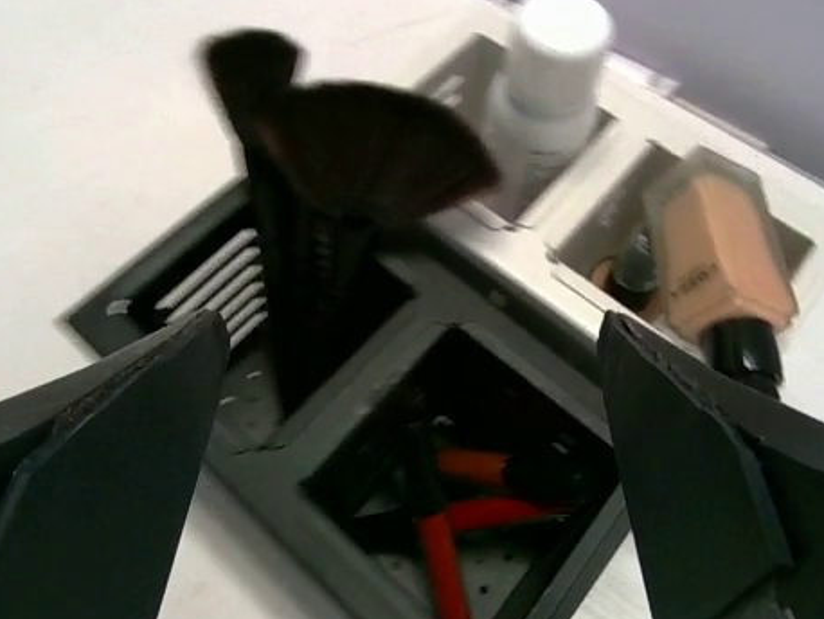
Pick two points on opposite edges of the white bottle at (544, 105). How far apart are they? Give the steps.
True size ≈ 4.3 cm
Edge pixels: (490, 93), (597, 117)
Apparent size = √((597 − 490)² + (117 − 93)²) = 110 px
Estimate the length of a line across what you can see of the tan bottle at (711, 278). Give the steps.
True size ≈ 4.2 cm
Edge pixels: (663, 293), (782, 258)
Apparent size = √((782 − 663)² + (293 − 258)²) = 124 px
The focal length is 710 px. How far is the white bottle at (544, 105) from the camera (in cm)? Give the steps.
Depth = focal length × true size ÷ apparent size = 710 × 4.3 ÷ 110 = 27.8 cm
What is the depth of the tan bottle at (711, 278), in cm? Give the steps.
Depth = focal length × true size ÷ apparent size = 710 × 4.2 ÷ 124 = 24.0 cm
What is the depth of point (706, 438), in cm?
9.3
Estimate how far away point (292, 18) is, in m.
0.501
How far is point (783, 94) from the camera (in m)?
0.452
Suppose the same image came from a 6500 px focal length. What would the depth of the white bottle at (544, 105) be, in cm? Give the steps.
Depth = focal length × true size ÷ apparent size = 6500 × 4.3 ÷ 110 = 254.1 cm
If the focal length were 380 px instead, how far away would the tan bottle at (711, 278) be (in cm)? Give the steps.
Depth = focal length × true size ÷ apparent size = 380 × 4.2 ÷ 124 = 12.9 cm
